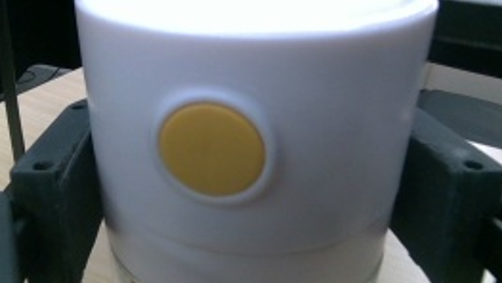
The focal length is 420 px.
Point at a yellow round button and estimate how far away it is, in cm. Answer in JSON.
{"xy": [212, 144], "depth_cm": 5.8}
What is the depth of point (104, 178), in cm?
7.5
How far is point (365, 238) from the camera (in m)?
0.07
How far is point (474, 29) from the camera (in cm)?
15.5
